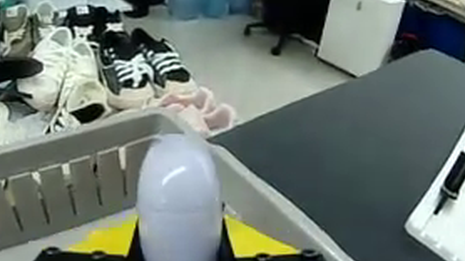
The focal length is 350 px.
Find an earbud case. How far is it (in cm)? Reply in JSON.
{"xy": [179, 214], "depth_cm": 9.4}
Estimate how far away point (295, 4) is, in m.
2.426
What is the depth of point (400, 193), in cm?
29.1
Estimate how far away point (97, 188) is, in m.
0.236
